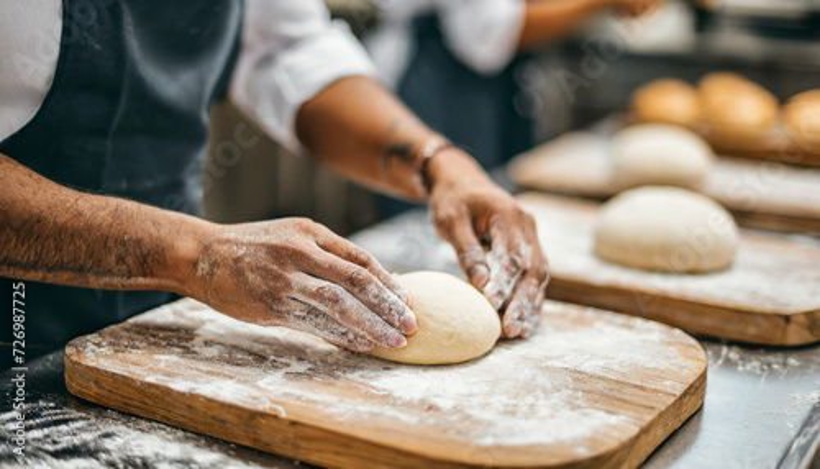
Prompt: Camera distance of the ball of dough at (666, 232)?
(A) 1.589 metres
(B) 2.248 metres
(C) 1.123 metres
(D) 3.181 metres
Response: C

